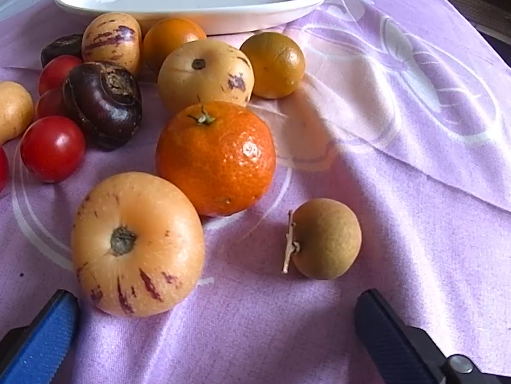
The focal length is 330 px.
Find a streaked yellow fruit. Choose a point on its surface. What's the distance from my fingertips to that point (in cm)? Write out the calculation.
Where the fingertips would meet: at (218, 292), depth ≈ 12.9 cm
Streaked yellow fruit: at (138, 243), depth ≈ 9.8 cm
Ahead = object depth − fingertip depth = 9.8 − 12.9 = -3.1 cm
Right of the fingertips ≈ -2.5 cm
Down from the fingertips ≈ -2.4 cm
Total distance = √(ahead² + right² + down²) = √((-3.1)² + (-2.5)² + (-2.4)²) = 4.6 cm
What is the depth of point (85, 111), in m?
0.14
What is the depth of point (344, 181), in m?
0.14
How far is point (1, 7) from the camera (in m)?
0.33
